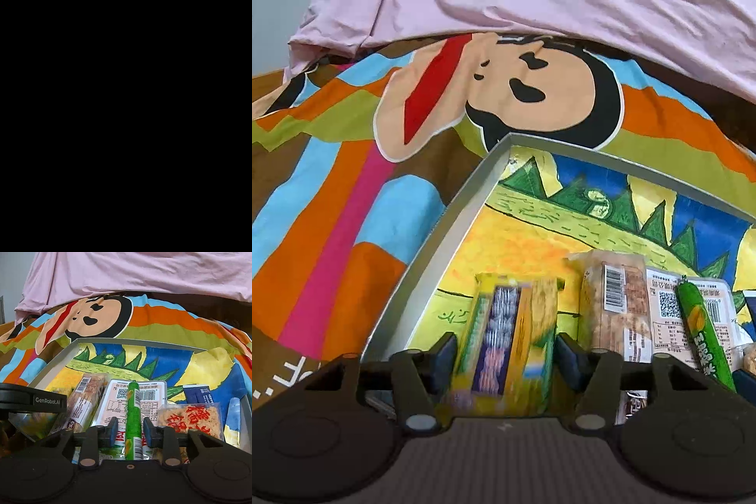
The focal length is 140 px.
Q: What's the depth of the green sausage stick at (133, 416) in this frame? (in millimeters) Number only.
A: 166
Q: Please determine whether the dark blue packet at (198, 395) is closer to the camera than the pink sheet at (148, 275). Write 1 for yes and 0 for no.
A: 1
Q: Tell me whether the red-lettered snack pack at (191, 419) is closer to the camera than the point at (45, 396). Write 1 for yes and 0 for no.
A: 0
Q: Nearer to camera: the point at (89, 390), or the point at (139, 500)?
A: point at (139, 500)
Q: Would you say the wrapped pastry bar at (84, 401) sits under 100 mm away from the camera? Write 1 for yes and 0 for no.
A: 0
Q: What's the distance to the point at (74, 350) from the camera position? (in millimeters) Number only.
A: 337
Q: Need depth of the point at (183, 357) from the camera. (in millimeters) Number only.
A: 267
